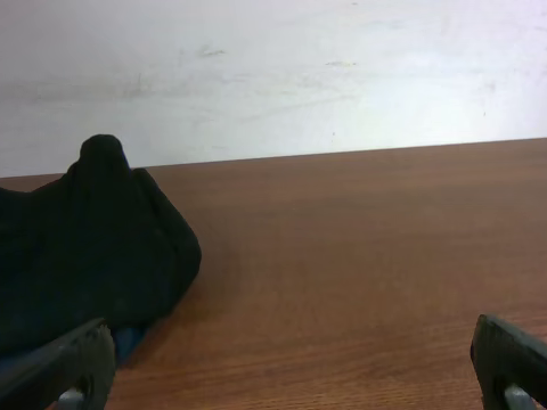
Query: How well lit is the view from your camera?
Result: The pale background and wooden surface are fairly well lit, but the dark item on the left shows little detail.
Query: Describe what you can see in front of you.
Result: A brown wood-grain surface fills most of the view, with a scuffed white wall behind it. A very dark, soft-looking item sits at the left edge, with a bit of blue below it. The tips of your two dark gripper fingers show in the bottom corners, with nothing visible between them but the surface.
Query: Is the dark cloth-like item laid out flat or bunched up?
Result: Bunched up
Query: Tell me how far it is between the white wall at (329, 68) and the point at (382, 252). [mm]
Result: 312 mm
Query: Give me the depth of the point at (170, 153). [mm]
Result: 618 mm
